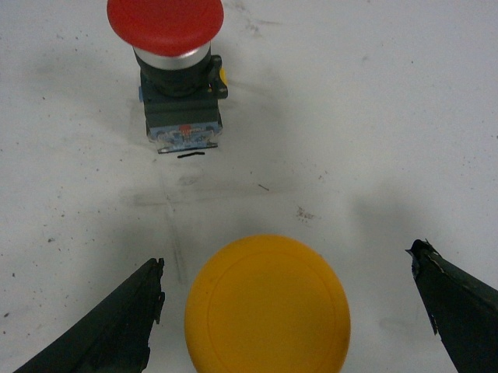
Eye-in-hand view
### After a top-bottom mirror of this image, would the red-capped button @ (163, 27) sit in the left or right half?
Left

### In image coordinates where y increases downward, which object has the bigger y value: the yellow button @ (267, 310) or the red-capped button @ (163, 27)?
The yellow button

### Which way does the red-capped button @ (163, 27) slide in the picture if it's pulled toward the yellow button @ (267, 310), left or right?
Right

### Would a depth camera at this viewpoint give the yellow button @ (267, 310) a greater depth reading than the red-capped button @ (163, 27)?
No

